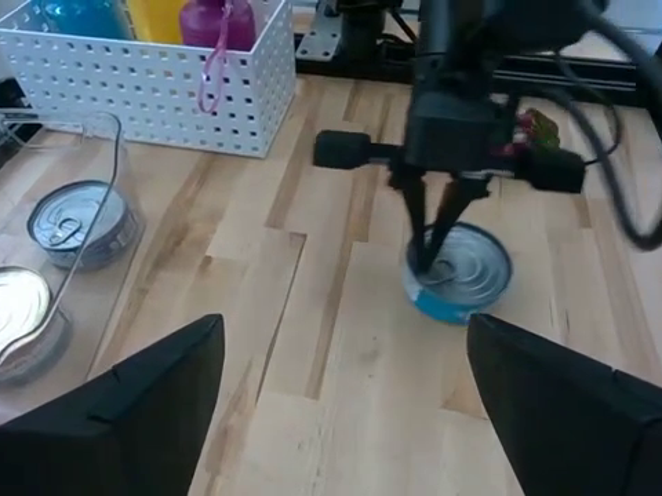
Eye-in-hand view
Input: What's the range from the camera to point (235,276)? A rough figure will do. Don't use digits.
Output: Thirty-nine centimetres.
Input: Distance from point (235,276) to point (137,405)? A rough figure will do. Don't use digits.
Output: Thirty-four centimetres.
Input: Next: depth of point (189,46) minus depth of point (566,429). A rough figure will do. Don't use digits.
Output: Thirty-five centimetres.
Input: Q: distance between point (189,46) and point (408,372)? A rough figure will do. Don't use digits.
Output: Thirty-six centimetres.
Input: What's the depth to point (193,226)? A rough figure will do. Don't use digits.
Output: Forty-three centimetres.
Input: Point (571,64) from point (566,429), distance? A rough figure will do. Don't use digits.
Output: Sixty-four centimetres.
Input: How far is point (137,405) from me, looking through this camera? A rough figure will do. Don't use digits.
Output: Six centimetres.
